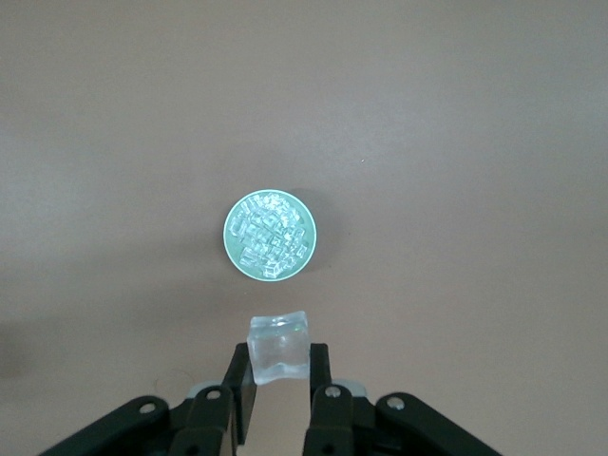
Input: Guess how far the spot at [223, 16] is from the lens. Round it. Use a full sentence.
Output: The estimated depth of the spot at [223, 16] from the camera is 54 cm.
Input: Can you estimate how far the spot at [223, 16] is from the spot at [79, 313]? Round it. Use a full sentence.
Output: A straight line from the spot at [79, 313] to the spot at [223, 16] would be 52 cm long.
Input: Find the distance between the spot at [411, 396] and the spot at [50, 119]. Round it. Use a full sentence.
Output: The vector from the spot at [411, 396] to the spot at [50, 119] has a length of 65 cm.
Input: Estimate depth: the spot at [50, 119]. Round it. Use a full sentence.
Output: The distance between the lens and the spot at [50, 119] is 56 cm.
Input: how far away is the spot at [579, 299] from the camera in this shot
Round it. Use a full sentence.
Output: The estimated depth of the spot at [579, 299] from the camera is 61 cm.
